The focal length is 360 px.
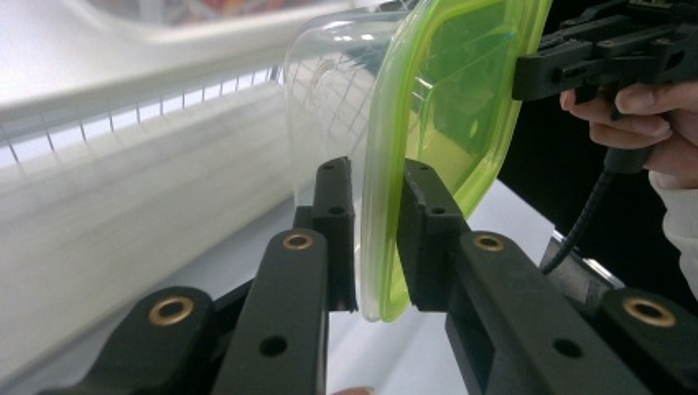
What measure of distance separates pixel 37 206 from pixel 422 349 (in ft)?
1.148

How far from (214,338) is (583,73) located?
214 mm

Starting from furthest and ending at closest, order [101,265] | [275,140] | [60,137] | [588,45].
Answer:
[275,140] > [60,137] > [101,265] > [588,45]

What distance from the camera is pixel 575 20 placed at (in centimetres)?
22.6

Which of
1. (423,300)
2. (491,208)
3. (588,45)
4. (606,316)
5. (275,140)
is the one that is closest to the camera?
(606,316)

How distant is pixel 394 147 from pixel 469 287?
0.142 feet

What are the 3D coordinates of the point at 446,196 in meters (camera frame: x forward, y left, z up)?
(0.092, -0.025, 0.000)

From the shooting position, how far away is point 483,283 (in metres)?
0.065

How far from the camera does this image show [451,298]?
3.33 inches

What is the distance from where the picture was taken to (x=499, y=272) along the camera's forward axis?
0.221 ft

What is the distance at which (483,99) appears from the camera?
0.616 feet

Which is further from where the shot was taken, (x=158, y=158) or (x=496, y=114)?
(x=158, y=158)

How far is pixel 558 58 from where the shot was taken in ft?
0.601

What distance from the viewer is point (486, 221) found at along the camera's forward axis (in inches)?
19.35

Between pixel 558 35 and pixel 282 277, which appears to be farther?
pixel 558 35

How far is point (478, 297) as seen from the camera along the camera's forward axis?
6.6 cm

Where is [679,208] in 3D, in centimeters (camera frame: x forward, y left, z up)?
(27.6, -25.7, -0.8)

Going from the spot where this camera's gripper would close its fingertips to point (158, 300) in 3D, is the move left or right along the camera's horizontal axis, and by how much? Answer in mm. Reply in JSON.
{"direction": "left", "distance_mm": 38}

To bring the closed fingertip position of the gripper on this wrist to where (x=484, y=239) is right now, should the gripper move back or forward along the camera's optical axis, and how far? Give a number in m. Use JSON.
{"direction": "back", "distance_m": 0.030}

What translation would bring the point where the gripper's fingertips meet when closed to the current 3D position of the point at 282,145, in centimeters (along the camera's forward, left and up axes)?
(30.7, 8.2, 5.6)

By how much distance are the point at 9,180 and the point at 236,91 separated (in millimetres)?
241

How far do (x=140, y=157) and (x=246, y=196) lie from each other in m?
0.104

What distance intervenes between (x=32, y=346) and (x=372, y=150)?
267 mm

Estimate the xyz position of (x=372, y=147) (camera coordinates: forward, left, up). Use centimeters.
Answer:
(9.9, -0.7, 1.4)

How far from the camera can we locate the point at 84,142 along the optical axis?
32.4cm

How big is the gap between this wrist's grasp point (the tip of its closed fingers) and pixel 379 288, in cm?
4.1

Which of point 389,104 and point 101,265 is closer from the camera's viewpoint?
point 389,104
